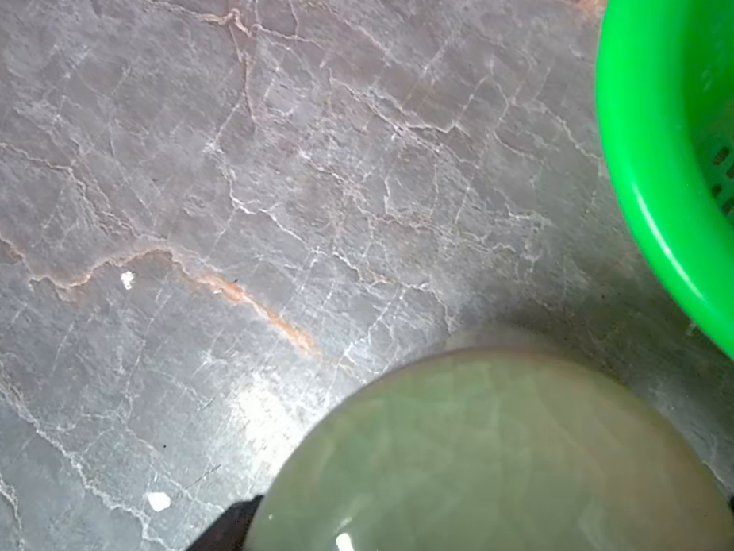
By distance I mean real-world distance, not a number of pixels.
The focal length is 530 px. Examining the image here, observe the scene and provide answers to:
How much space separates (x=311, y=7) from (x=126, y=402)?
0.167 metres

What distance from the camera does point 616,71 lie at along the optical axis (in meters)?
0.099

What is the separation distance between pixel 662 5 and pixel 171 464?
8.81 inches

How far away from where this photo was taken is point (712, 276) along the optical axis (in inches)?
3.56

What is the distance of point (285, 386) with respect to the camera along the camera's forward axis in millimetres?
222

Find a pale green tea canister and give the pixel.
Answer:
(494, 545)

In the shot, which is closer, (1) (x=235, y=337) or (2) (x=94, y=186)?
(1) (x=235, y=337)

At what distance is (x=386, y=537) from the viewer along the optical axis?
7.3 centimetres

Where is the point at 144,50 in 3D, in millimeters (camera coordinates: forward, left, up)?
(253, 93, 92)

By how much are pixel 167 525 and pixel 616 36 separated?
0.734ft

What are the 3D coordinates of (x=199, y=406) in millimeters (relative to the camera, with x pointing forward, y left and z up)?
(232, 61, -46)

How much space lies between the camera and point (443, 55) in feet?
0.696

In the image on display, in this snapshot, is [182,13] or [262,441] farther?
[182,13]

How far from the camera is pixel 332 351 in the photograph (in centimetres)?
21.7

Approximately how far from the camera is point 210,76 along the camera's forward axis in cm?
24.2

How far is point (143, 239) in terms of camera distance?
0.805 ft

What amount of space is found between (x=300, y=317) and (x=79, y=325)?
9.3 cm

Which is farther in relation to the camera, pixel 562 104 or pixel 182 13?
pixel 182 13
